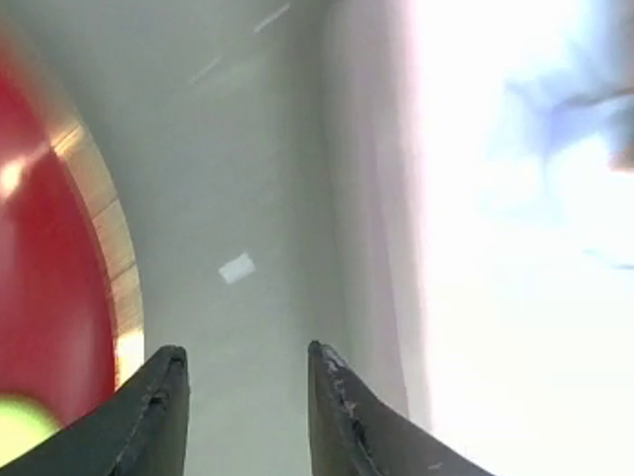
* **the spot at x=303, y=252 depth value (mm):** 275
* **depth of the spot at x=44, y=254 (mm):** 239
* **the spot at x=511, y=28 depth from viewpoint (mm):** 223
